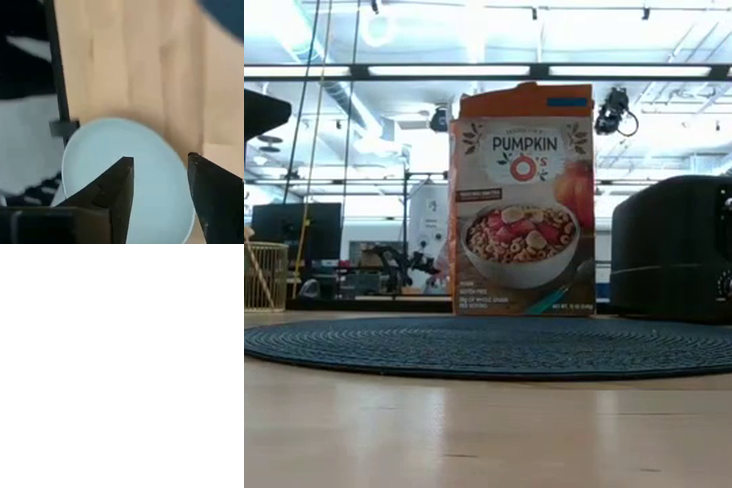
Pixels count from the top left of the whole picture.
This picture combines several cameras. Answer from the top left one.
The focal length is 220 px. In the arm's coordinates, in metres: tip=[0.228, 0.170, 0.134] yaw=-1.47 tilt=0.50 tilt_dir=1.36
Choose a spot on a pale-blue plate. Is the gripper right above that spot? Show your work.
Pale-blue plate: pixel (156, 180)
Going straight down, the gripper lands at: (214, 114)
Error right in the picture: about -0.065 m
Error up in the picture: about -0.091 m
Picture right, in the arm's axes = (cos(yaw), sin(yaw)) = (cos(-1.47), sin(-1.47)) = (0.101, -0.995)
Picture up, in the arm's axes = (-sin(yaw), cos(yaw)) = (0.995, 0.101)
Move = error right * picture right + error up * picture up = -0.065 * (0.101, -0.995) + (-0.091) * (0.995, 0.101) = (-0.097, 0.055) m
New position = tip + move = (0.228, 0.170) + (-0.097, 0.055) = (0.131, 0.225) m
Length of the move = sqrt((-0.097)^2 + 0.055^2) = 0.112 m
Lined up (within 0.02 m)? 0.112 >= 0.02, so no
